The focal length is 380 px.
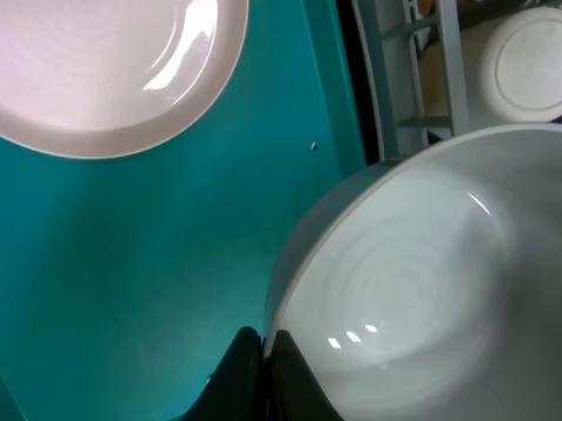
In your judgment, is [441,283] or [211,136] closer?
[441,283]

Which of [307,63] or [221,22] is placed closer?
[221,22]

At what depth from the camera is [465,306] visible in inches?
5.33

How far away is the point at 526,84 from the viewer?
0.196 meters

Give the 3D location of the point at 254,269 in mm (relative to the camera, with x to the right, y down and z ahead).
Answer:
(-20, 45, 288)

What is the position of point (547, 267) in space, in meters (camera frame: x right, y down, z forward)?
(0.085, 0.018, 0.125)

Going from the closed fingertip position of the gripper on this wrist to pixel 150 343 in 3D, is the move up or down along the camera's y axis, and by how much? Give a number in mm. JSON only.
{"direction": "down", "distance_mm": 64}

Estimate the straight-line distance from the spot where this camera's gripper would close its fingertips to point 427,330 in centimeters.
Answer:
7.0

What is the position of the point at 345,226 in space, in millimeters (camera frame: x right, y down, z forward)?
(20, 5, 122)

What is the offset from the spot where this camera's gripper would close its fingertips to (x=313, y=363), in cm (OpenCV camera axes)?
(1.6, 1.7, 3.2)

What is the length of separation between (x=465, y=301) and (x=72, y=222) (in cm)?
23.0

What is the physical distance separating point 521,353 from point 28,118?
0.266 m

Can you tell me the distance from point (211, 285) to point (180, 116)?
0.124 metres

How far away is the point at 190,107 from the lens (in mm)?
236

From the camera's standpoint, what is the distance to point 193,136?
255mm

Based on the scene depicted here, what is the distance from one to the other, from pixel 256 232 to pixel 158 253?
2.83 inches

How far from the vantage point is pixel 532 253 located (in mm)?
127

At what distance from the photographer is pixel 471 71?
201 mm

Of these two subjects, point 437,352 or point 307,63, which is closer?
point 437,352

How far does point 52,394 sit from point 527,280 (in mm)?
300

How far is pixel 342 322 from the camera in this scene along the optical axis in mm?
129

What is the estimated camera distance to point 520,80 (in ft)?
0.641

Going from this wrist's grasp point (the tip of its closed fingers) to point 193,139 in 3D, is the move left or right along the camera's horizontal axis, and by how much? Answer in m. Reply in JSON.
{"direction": "left", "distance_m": 0.054}

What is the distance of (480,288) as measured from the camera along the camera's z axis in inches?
5.28

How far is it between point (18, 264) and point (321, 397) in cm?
25.1

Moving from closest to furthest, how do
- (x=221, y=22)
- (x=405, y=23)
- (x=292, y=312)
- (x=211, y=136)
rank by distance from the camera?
1. (x=292, y=312)
2. (x=405, y=23)
3. (x=221, y=22)
4. (x=211, y=136)

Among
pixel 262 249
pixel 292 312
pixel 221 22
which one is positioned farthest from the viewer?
pixel 262 249
